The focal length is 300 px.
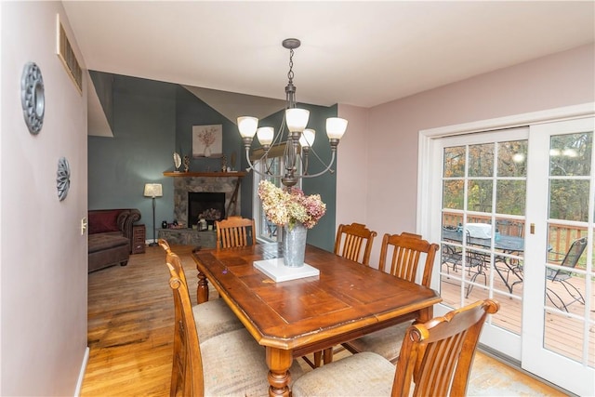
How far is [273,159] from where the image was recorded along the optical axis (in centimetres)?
522

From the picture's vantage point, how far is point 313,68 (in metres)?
2.38

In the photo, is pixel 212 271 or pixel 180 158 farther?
pixel 180 158

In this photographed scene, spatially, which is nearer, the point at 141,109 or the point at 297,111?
the point at 297,111

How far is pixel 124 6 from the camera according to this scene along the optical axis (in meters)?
1.57

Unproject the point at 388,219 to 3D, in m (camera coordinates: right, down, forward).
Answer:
(1.01, 0.24, 3.34)

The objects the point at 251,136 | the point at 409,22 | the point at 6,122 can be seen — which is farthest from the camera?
the point at 251,136

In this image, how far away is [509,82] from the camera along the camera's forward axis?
2295 millimetres

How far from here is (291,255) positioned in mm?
1903

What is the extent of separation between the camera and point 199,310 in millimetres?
1959

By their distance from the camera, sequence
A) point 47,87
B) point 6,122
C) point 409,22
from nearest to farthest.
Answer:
point 6,122, point 47,87, point 409,22

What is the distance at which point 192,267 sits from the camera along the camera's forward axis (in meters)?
4.80

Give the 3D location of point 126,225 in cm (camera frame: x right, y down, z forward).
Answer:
(-311, 49, 547)

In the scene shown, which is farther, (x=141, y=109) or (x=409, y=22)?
(x=141, y=109)

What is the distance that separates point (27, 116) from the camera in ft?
3.30

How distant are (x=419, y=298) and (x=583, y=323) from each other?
4.56ft

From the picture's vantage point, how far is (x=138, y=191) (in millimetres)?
6457

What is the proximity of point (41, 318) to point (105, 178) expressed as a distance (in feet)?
19.0

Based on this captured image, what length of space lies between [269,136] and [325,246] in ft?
5.87

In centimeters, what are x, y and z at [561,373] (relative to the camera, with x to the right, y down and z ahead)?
(181, 120, 205)

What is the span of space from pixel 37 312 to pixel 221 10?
1.62m

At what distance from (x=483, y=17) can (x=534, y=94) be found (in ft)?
2.91

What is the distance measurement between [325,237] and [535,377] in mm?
2187
